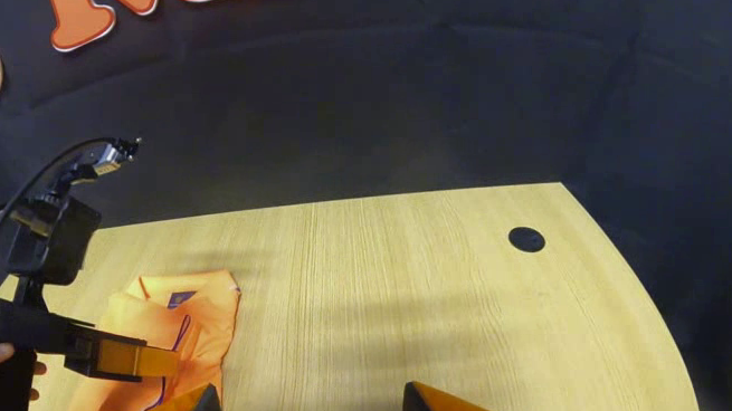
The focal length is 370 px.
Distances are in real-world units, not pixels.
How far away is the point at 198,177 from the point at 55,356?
15.78 inches

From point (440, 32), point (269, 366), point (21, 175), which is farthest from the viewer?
point (21, 175)

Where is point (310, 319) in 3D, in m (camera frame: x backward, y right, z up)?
(-0.394, -0.063, -0.151)

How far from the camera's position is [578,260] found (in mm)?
438

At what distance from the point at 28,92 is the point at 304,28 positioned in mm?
463

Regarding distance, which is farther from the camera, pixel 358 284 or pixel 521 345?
pixel 358 284

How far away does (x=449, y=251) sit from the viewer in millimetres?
480

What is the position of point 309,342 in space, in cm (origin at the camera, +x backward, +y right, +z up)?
(-36.5, -6.0, -17.1)

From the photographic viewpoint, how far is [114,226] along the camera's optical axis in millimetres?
602

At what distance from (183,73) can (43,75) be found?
0.253 metres

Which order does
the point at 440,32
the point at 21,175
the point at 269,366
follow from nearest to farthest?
the point at 269,366, the point at 440,32, the point at 21,175

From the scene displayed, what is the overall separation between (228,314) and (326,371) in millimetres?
151

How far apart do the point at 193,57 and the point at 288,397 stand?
1.557 feet

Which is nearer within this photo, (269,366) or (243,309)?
(269,366)

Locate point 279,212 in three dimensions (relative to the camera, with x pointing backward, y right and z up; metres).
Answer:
(-0.595, -0.145, -0.013)

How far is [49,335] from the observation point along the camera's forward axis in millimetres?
163

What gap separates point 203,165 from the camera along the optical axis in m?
0.526

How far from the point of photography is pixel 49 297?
0.429 metres

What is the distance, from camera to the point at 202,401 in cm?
11.1

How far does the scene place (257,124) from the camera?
0.484 m

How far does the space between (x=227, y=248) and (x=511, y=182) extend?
495mm

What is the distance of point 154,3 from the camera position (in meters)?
0.319

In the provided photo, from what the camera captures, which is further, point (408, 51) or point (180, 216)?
point (180, 216)
